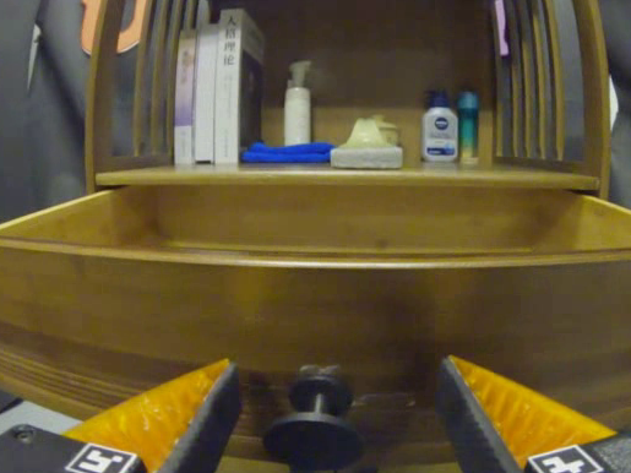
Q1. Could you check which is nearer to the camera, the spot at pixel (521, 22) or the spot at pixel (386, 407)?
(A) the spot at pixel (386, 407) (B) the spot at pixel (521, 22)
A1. A

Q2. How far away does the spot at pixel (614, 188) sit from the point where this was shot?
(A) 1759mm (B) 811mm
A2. B

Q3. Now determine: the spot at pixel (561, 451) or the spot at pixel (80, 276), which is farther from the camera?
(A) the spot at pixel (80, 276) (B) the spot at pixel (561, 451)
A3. A

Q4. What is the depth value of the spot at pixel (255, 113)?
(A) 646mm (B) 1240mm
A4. A

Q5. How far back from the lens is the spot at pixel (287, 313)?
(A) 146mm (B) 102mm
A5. A

